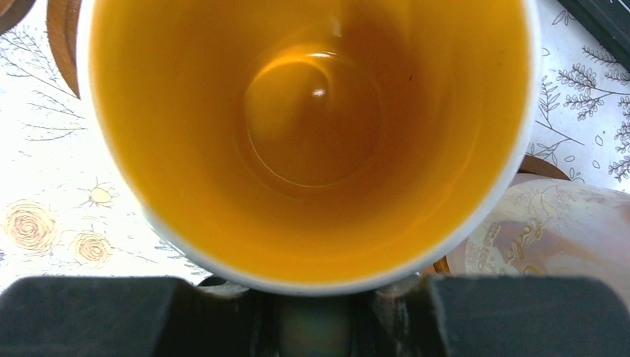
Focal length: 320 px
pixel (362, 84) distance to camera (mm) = 168
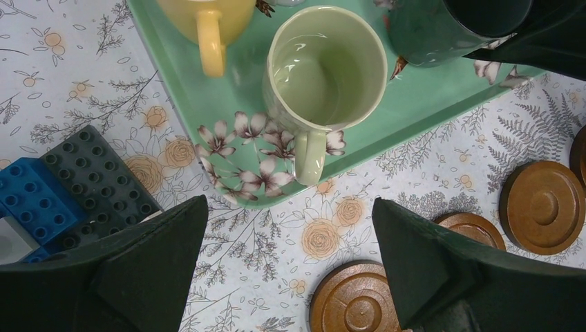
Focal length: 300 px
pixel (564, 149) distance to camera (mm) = 359
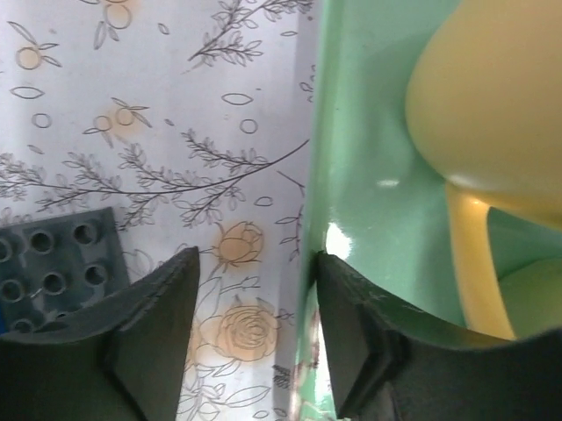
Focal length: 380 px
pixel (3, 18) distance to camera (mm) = 132
